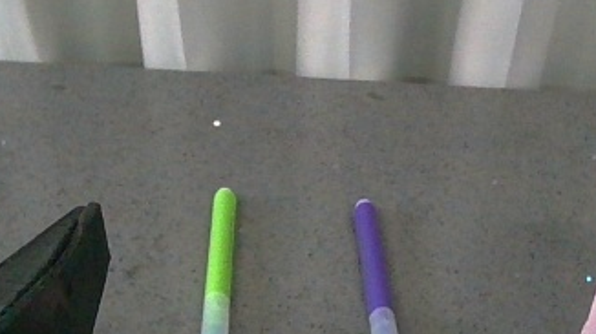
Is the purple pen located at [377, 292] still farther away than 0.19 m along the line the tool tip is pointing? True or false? true
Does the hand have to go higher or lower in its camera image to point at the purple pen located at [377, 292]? down
